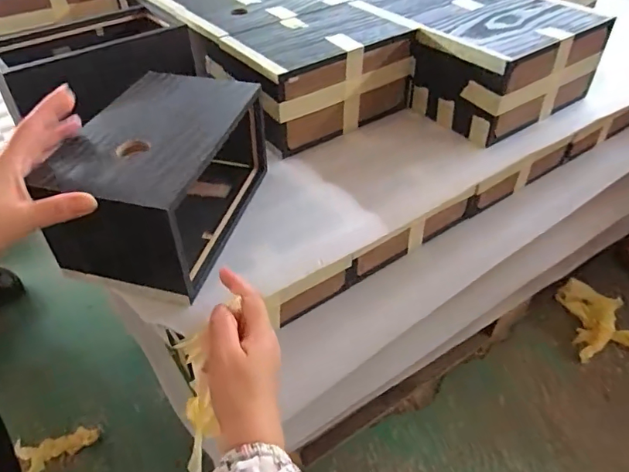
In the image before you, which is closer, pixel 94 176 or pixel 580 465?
pixel 94 176

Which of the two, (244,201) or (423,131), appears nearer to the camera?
(244,201)

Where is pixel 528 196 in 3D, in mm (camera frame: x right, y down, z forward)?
(313, -58, 729)

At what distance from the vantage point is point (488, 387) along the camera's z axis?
91.8 centimetres

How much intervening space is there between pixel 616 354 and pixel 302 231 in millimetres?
809

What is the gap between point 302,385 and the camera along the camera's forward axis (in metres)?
0.513

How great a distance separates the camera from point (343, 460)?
2.729ft

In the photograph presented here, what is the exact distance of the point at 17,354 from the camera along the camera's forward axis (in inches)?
36.31

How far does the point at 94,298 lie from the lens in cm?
104.6

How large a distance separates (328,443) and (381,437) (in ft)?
0.343

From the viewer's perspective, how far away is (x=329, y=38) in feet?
1.968

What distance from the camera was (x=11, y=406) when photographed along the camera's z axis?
0.852 metres

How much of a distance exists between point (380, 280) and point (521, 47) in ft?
1.047

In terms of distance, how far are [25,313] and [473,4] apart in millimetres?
1008

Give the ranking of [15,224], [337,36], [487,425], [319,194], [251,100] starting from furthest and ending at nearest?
[487,425], [337,36], [319,194], [251,100], [15,224]

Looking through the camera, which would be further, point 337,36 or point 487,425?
point 487,425

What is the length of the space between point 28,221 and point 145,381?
2.047 ft

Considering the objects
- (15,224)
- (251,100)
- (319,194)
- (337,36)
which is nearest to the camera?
(15,224)

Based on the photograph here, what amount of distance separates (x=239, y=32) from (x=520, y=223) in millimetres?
460

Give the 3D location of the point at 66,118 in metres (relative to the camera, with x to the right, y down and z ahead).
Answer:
(-0.222, -0.105, 0.423)

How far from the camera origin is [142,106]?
1.567ft

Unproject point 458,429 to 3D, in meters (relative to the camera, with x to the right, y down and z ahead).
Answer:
(0.255, 0.345, 0.882)

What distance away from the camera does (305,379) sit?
20.38 inches
